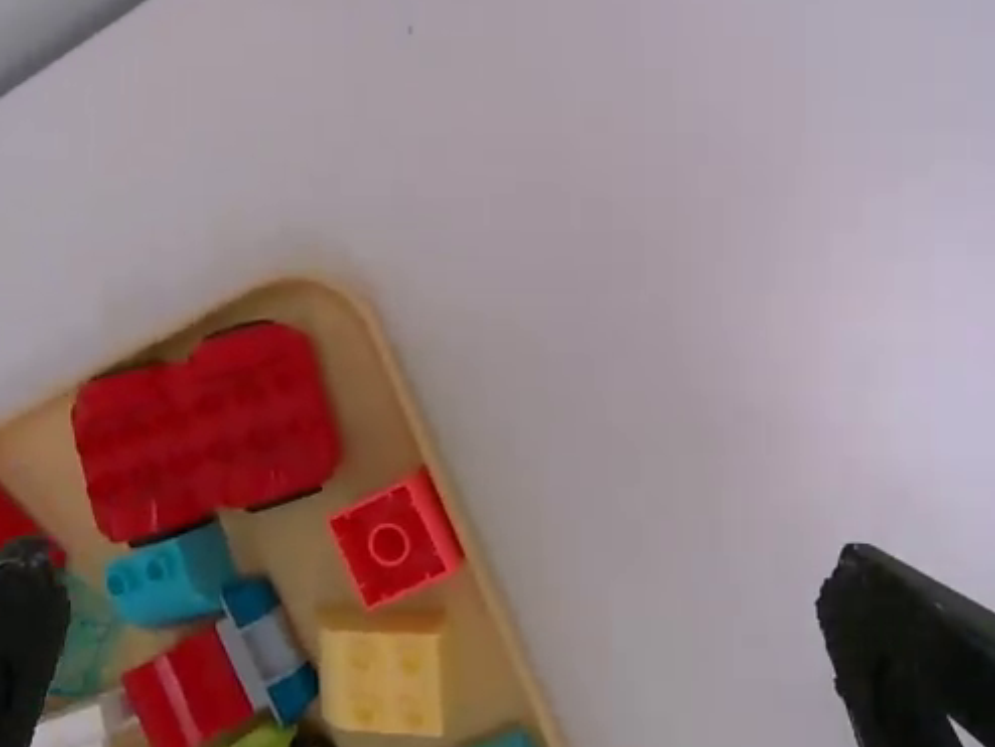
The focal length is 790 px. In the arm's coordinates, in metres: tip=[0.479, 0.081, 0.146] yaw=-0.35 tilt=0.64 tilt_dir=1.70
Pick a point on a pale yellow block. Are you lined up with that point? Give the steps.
Pale yellow block: at (381, 657)
Going straight down, the gripper lands at: (609, 456)
Gap right in the picture ≈ -0.069 m
Gap up in the picture ≈ -0.064 m
Picture right, in the arm's axes = (cos(yaw), sin(yaw)) = (cos(-0.35), sin(-0.35)) = (0.939, -0.343)
Picture up, in the arm's axes = (-sin(yaw), cos(yaw)) = (0.343, 0.939)
Move = gap right × picture right + gap up × picture up = -0.069 × (0.939, -0.343) + (-0.064) × (0.343, 0.939) = (-0.087, -0.036) m
Target = tip + move = (0.479, 0.081) + (-0.087, -0.036) = (0.392, 0.045) m
Distance to move = √((-0.087)² + (-0.036)²) = 0.094 m
Lined up (within 0.02 m)? 0.094 ≥ 0.02, so no
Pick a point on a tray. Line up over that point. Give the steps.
Tray: at (492, 691)
Going straight down, the gripper lands at: (609, 456)
Gap right in the picture ≈ -0.040 m
Gap up in the picture ≈ -0.078 m
Picture right, in the arm's axes = (cos(yaw), sin(yaw)) = (cos(-0.35), sin(-0.35)) = (0.939, -0.343)
Picture up, in the arm's axes = (-sin(yaw), cos(yaw)) = (0.343, 0.939)
Move = gap right × picture right + gap up × picture up = -0.040 × (0.939, -0.343) + (-0.078) × (0.343, 0.939) = (-0.064, -0.060) m
Target = tip + move = (0.479, 0.081) + (-0.064, -0.060) = (0.415, 0.021) m
Distance to move = √((-0.064)² + (-0.060)²) = 0.088 m
Already lined up (within 0.02 m)? 0.088 ≥ 0.02, so no
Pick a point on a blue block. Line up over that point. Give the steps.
Blue block: at (170, 580)
Going straight down, the gripper lands at: (609, 456)
Gap right in the picture ≈ -0.140 m
Gap up in the picture ≈ -0.042 m
Picture right, in the arm's axes = (cos(yaw), sin(yaw)) = (cos(-0.35), sin(-0.35)) = (0.939, -0.343)
Picture up, in the arm's axes = (-sin(yaw), cos(yaw)) = (0.343, 0.939)
Move = gap right × picture right + gap up × picture up = -0.140 × (0.939, -0.343) + (-0.042) × (0.343, 0.939) = (-0.146, 0.009) m
Target = tip + move = (0.479, 0.081) + (-0.146, 0.009) = (0.333, 0.090) m
Distance to move = √((-0.146)² + 0.009²) = 0.146 m
Already lined up (within 0.02 m)? 0.146 ≥ 0.02, so no
